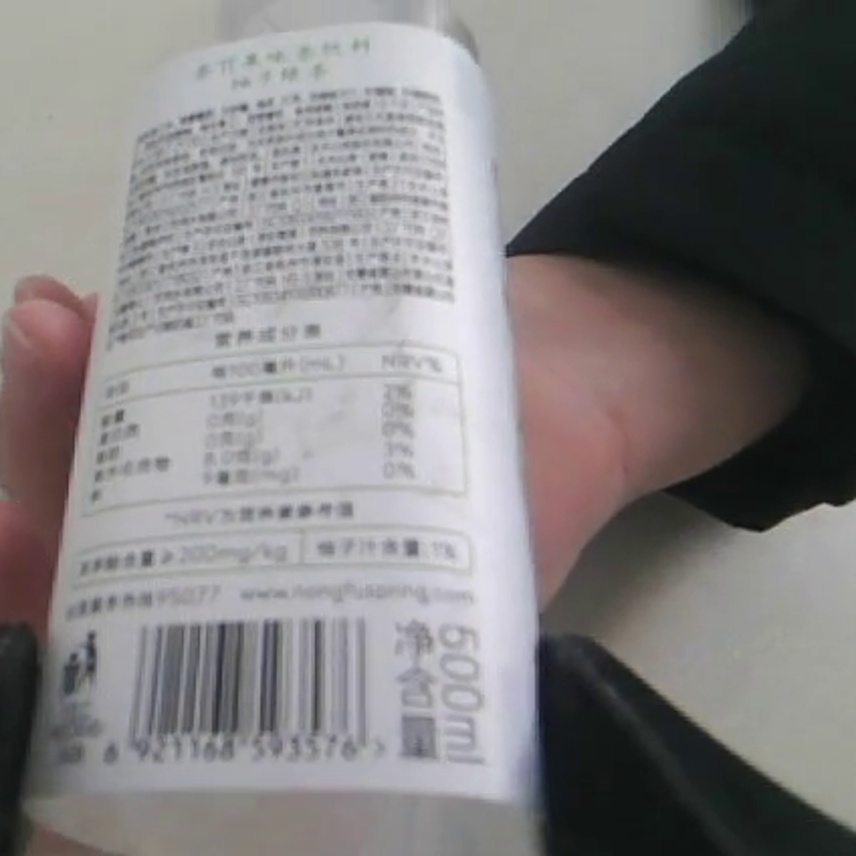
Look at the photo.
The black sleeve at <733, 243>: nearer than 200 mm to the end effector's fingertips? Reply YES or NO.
YES
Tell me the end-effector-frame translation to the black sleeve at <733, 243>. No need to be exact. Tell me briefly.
Move 8 cm right, 4 cm up and 9 cm forward.
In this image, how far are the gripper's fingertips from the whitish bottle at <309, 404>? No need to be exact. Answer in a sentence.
The gap from the gripper tips to the whitish bottle at <309, 404> is around 4 cm.
